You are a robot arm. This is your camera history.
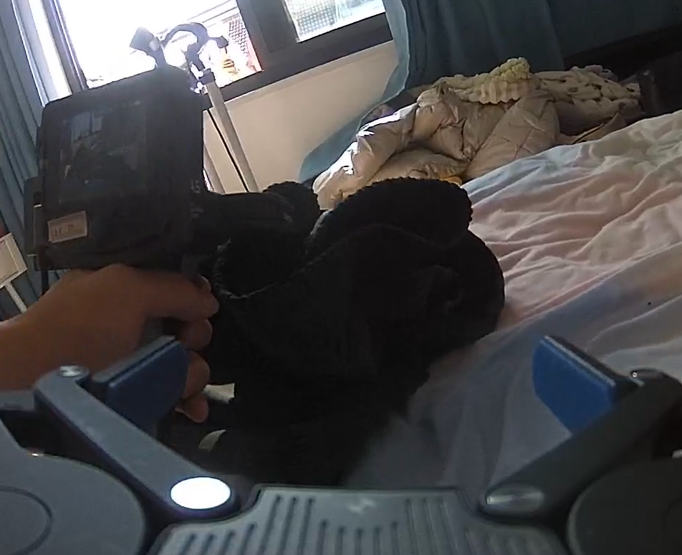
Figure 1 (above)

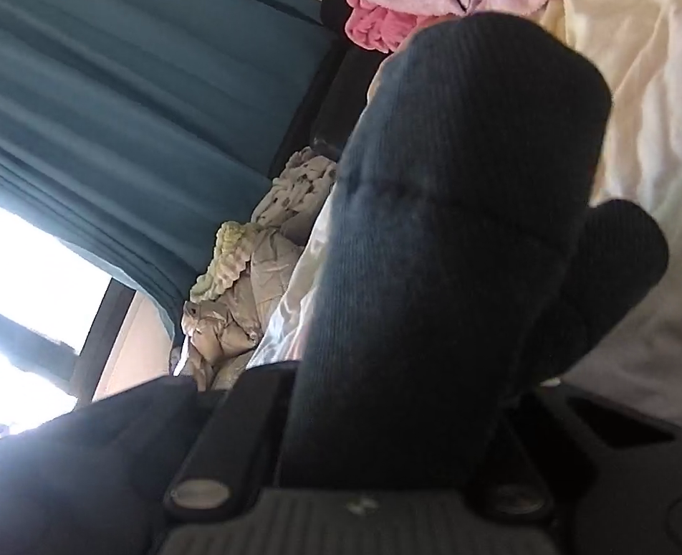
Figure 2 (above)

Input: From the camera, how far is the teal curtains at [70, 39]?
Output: around 150 centimetres
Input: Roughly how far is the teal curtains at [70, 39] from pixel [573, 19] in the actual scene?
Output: around 173 centimetres
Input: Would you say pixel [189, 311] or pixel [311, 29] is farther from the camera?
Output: pixel [311, 29]
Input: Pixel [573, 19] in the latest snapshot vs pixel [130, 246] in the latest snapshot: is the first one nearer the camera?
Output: yes
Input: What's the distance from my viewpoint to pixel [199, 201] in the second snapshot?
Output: around 163 centimetres
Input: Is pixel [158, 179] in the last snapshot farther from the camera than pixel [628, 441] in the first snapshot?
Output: yes
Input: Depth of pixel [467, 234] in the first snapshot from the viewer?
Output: around 40 centimetres
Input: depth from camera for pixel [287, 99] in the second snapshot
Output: around 174 centimetres
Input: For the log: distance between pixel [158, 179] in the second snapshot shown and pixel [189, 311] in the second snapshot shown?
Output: around 56 centimetres
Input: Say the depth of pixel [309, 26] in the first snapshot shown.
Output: around 175 centimetres
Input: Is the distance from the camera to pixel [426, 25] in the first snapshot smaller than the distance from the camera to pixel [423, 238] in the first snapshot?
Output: no
